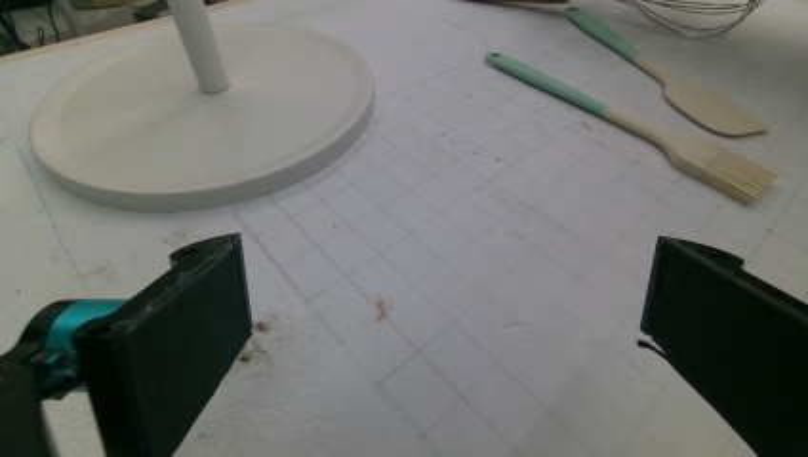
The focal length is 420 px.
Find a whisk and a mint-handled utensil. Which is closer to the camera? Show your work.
Whisk: at (700, 19), depth: about 39.3 cm
Mint-handled utensil: at (700, 157), depth: about 23.7 cm
Comparison: 23.7 < 39.3
Answer: mint-handled utensil
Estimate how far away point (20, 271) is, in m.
0.185
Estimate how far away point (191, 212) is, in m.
0.211
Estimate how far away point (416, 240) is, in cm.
20.0
